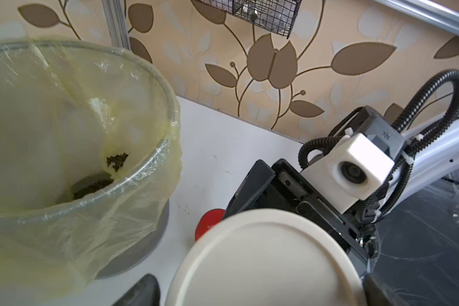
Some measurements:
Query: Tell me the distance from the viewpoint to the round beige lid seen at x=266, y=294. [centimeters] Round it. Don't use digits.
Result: Eight centimetres
